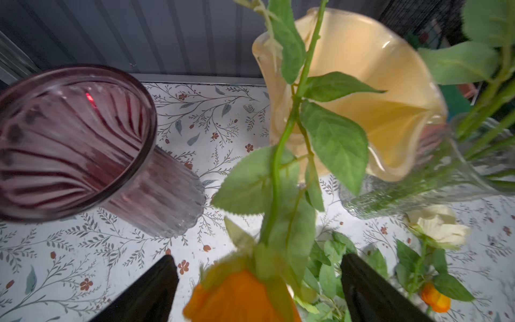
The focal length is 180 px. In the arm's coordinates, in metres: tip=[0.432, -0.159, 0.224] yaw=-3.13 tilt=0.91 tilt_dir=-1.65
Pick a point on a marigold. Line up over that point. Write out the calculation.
Marigold: at (433, 297)
Spot straight below the gripper: (242, 255)
Gap right in the image ≈ 0.281 m
Gap up in the image ≈ -0.054 m
Image right, in the arm's axes = (cos(yaw), sin(yaw)) = (cos(-3.13), sin(-3.13)) = (-1.000, -0.012)
Image up, in the arm's axes = (-sin(yaw), cos(yaw)) = (0.012, -1.000)
Move = gap right × image right + gap up × image up = 0.281 × (-1.000, -0.012) + (-0.054) × (0.012, -1.000) = (-0.282, 0.051) m
Target = tip + move = (0.432, -0.159) + (-0.282, 0.051) = (0.150, -0.108) m
Distance to move = √((-0.282)² + 0.051²) = 0.287 m
Already lined up (within 0.02 m)? 0.287 ≥ 0.02, so no
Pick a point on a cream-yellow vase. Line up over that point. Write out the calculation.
Cream-yellow vase: at (360, 49)
Spot straight below the gripper: (242, 255)
Gap right in the image ≈ 0.096 m
Gap up in the image ≈ 0.163 m
Image right, in the arm's axes = (cos(yaw), sin(yaw)) = (cos(-3.13), sin(-3.13)) = (-1.000, -0.012)
Image up, in the arm's axes = (-sin(yaw), cos(yaw)) = (0.012, -1.000)
Move = gap right × image right + gap up × image up = 0.096 × (-1.000, -0.012) + 0.163 × (0.012, -1.000) = (-0.094, -0.164) m
Target = tip + move = (0.432, -0.159) + (-0.094, -0.164) = (0.338, -0.323) m
Distance to move = √((-0.094)² + (-0.164)²) = 0.189 m
Already lined up (within 0.02 m)? 0.189 ≥ 0.02, so no
